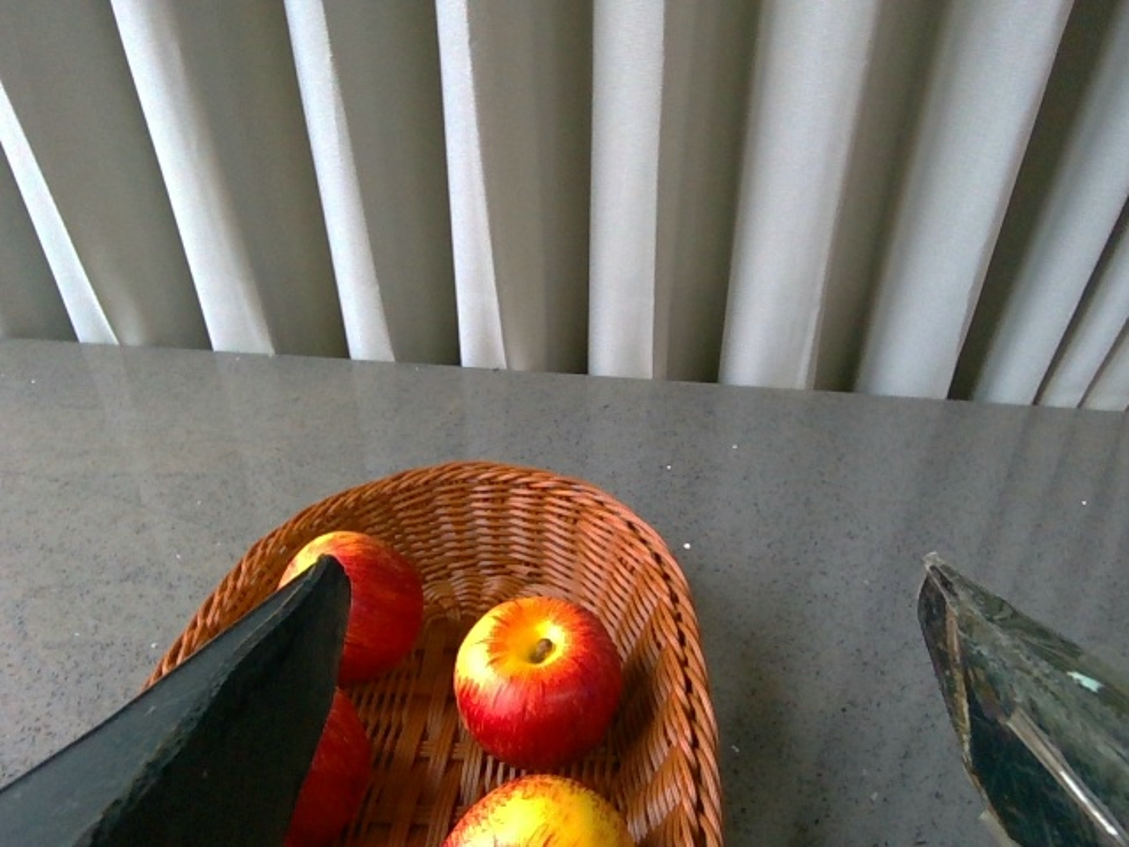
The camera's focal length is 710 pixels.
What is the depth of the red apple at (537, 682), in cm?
30.2
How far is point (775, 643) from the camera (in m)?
0.406
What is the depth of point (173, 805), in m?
0.063
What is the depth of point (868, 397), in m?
0.663
